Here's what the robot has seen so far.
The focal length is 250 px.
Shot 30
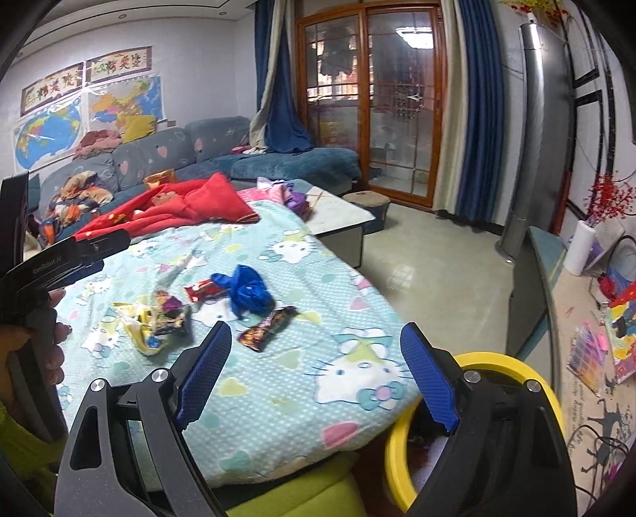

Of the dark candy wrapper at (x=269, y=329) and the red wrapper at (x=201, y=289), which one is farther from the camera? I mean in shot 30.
The red wrapper.
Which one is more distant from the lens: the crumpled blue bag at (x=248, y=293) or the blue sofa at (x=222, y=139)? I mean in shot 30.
The blue sofa.
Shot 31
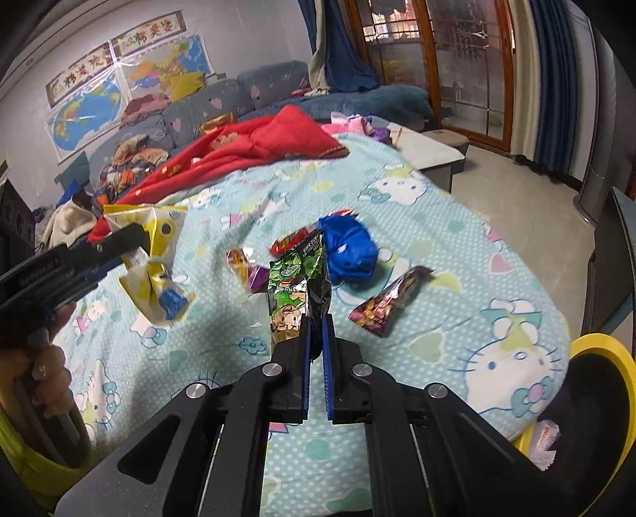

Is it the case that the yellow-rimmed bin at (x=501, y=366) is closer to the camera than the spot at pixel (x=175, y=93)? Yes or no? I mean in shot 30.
Yes.
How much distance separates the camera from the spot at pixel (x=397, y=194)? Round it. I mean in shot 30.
7 ft.
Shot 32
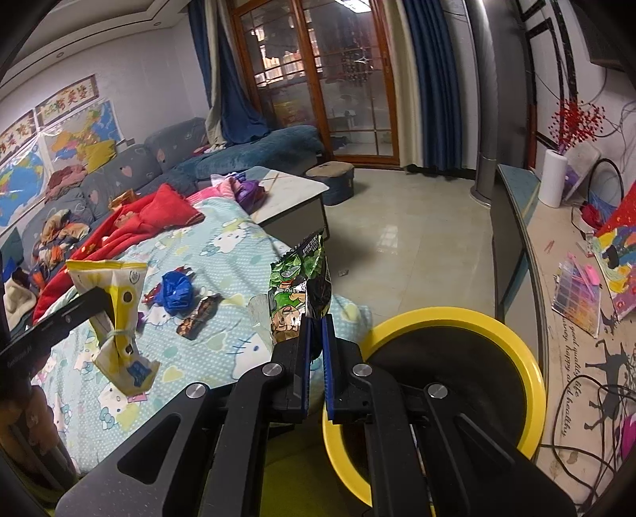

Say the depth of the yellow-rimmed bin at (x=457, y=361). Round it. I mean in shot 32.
1 ft.
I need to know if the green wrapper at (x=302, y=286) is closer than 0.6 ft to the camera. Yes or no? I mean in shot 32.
Yes.
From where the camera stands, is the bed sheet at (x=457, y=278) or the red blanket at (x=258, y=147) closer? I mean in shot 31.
The bed sheet.
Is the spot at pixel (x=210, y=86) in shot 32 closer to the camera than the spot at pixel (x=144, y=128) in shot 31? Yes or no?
No.
